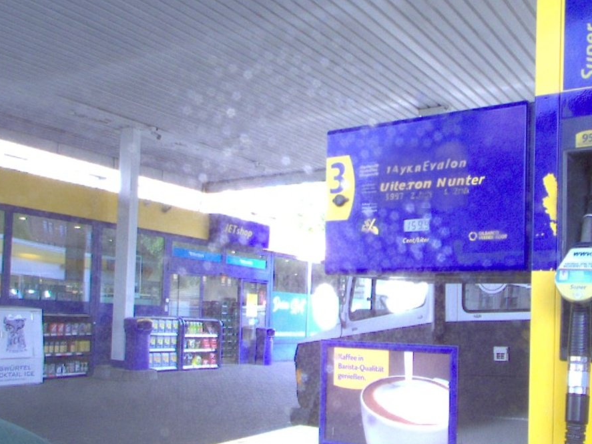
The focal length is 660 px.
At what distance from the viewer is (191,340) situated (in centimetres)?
1440

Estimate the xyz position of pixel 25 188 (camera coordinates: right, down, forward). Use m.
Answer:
(-4.72, -0.54, 11.71)

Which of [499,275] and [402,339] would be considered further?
[402,339]

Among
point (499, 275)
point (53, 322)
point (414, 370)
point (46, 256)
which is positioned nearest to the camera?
point (499, 275)

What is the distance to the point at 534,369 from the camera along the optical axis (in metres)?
5.02

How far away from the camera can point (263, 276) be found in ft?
56.7

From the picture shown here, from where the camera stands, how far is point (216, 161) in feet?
50.2

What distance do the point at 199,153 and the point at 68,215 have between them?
129 inches

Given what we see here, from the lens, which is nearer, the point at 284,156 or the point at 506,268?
the point at 506,268

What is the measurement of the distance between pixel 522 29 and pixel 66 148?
46.9 feet

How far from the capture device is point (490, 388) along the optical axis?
5256 millimetres

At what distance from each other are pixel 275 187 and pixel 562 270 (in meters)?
15.7

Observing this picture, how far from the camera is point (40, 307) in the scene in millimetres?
11887

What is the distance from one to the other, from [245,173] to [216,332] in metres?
3.95

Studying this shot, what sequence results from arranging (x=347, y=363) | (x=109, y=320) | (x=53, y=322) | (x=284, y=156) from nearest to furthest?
(x=347, y=363) → (x=53, y=322) → (x=109, y=320) → (x=284, y=156)

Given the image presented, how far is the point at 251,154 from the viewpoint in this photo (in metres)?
14.5

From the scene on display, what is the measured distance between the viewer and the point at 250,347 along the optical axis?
16.8m

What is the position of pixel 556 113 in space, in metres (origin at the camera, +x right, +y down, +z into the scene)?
(0.46, -0.18, 1.18)

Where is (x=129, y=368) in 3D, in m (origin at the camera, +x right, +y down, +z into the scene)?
(-3.06, 2.61, 11.97)

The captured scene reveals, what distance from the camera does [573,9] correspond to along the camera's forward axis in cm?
120

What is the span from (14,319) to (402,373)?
24.0 ft

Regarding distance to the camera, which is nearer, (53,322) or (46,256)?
(53,322)

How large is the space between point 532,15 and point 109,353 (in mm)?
12902
